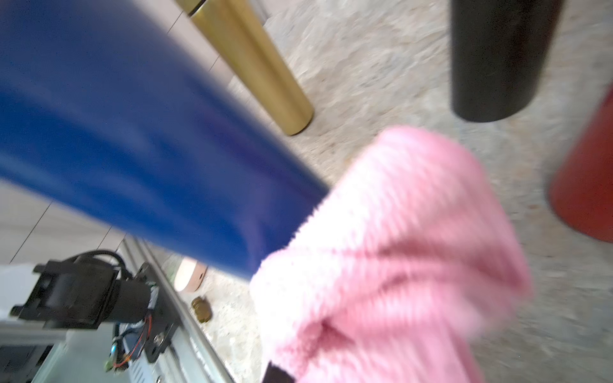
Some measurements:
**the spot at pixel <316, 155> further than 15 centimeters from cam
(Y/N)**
Y

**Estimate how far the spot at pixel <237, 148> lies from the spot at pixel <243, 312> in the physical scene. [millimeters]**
263 millimeters

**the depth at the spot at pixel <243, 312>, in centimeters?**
28.0 centimeters

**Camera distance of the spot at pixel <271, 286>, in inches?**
2.4 inches

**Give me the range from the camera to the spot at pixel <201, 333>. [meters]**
0.306 meters

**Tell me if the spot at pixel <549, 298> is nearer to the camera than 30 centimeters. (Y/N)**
Y

